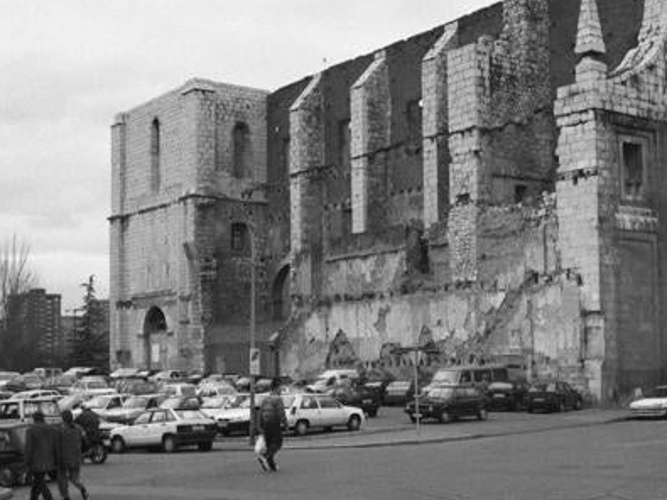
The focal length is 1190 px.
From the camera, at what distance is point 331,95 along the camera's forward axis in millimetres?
67911

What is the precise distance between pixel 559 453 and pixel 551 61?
31452 mm

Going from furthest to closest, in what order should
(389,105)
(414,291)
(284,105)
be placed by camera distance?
(284,105)
(389,105)
(414,291)

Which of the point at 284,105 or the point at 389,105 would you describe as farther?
the point at 284,105

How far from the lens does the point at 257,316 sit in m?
70.6

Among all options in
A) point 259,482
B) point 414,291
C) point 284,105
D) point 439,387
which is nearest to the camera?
point 259,482

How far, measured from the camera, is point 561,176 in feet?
142

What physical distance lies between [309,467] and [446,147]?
32.8 meters

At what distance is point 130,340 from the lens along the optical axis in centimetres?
7599

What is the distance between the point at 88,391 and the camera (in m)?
46.6

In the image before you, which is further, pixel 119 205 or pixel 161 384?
pixel 119 205

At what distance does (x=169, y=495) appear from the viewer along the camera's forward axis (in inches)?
742

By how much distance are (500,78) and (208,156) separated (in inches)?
949

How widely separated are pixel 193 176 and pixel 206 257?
4839 mm

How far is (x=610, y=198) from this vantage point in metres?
42.5

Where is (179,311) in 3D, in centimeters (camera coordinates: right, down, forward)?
(-896, 360, 7020)

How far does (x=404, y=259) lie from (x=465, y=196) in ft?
16.8

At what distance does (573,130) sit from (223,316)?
32061 mm

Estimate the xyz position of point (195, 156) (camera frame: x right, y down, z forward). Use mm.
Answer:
(-8093, -5490, 70319)

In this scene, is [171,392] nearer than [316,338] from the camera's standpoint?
Yes

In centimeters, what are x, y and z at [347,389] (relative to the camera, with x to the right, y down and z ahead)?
(48, 492, 4211)

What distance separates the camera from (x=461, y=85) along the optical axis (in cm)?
5088

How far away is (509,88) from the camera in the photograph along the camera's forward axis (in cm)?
5166
